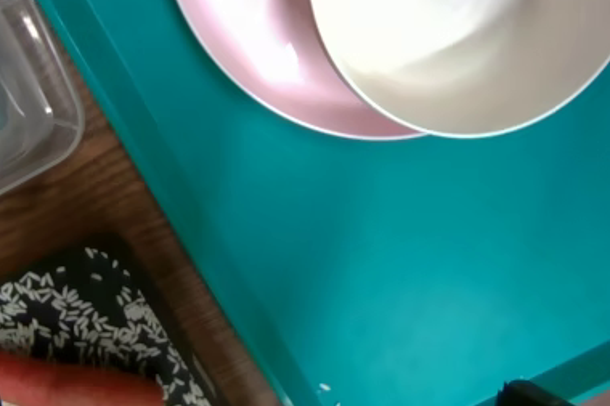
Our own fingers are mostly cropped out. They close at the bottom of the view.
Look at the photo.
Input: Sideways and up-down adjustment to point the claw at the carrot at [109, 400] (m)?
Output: 0.065 m to the left; 0.114 m down
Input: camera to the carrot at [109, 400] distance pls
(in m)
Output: Approx. 0.245 m
